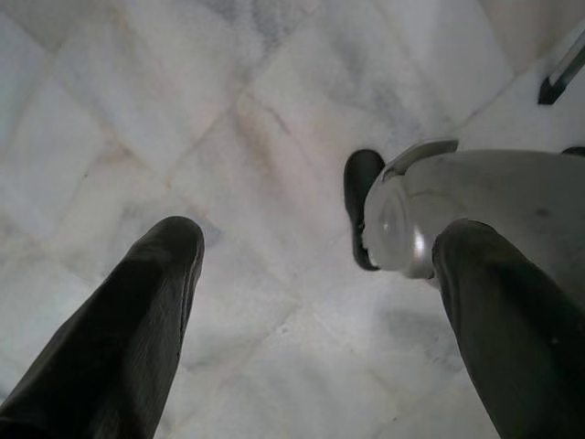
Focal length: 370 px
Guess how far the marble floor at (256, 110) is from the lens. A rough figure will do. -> about 55 cm
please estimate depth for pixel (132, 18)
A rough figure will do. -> about 54 cm
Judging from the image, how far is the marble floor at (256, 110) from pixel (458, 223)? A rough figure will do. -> about 50 cm
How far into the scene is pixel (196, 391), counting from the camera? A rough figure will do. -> about 65 cm
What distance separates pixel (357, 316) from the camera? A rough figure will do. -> about 61 cm
